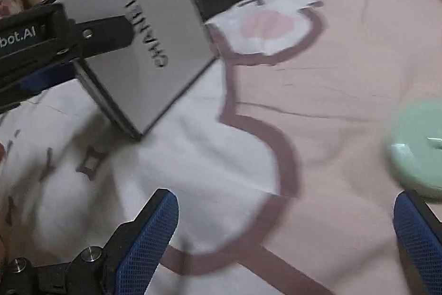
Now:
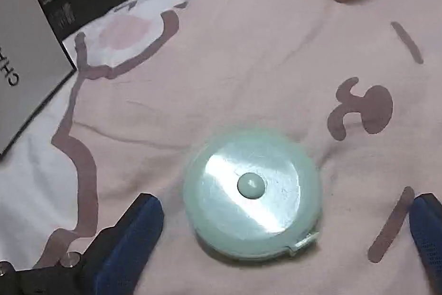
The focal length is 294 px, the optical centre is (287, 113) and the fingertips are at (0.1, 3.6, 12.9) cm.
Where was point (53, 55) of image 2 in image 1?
[198, 41]
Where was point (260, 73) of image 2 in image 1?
[419, 64]
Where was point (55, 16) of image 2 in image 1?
[196, 5]
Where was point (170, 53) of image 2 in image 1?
[331, 45]
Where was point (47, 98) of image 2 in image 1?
[189, 83]
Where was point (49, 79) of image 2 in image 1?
[193, 65]
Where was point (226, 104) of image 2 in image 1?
[401, 87]
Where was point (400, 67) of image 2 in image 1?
out of view
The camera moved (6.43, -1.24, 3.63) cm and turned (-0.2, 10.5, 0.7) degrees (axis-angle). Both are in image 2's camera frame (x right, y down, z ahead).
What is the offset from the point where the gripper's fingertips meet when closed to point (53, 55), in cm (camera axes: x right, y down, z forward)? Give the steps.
Same point in image 1: (198, 41)
Lens distortion: too large to triangulate
Depth by eye ≈ 15.6 cm
Right of the camera ≈ -16.6 cm
Down from the camera ≈ -4.1 cm
From the fingertips = (right, down, depth) - fingertips = (-16.6, -4.1, 15.6) - (0.1, 3.6, 12.9) = (-16.7, -7.7, 2.7) cm
Would the fingertips close on that exact spot? no
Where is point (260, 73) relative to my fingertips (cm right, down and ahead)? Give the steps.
Same point in image 1: (419, 64)
Lens distortion: too large to triangulate
Depth by eye ≈ 14.8 cm
Right of the camera = (x - centre x) * depth / focal length = (260 - 287) * 14.8 / 294 = -1.4 cm
Down from the camera = (y - centre y) * depth / focal length = (73 - 113) * 14.8 / 294 = -2.0 cm
From the fingertips = (right, down, depth) - fingertips = (-1.4, -2.0, 14.8) - (0.1, 3.6, 12.9) = (-1.5, -5.6, 1.9) cm
Would the fingertips close on that exact spot? no
